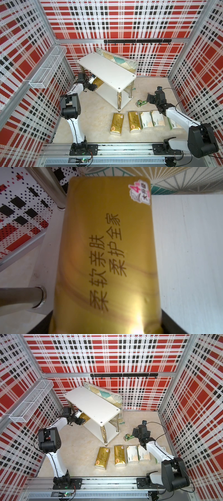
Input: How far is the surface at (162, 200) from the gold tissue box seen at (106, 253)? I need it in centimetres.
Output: 16.3 centimeters
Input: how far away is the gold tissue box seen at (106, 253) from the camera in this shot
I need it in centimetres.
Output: 6.0 centimeters
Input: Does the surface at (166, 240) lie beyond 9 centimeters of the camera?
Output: yes
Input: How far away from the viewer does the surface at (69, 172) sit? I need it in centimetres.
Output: 22.8 centimeters
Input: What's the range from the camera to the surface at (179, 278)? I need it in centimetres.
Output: 13.0 centimeters
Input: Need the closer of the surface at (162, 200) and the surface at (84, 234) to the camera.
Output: the surface at (84, 234)
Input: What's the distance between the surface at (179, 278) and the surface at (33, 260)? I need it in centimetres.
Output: 30.1 centimeters
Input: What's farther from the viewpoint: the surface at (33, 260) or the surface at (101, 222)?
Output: the surface at (33, 260)
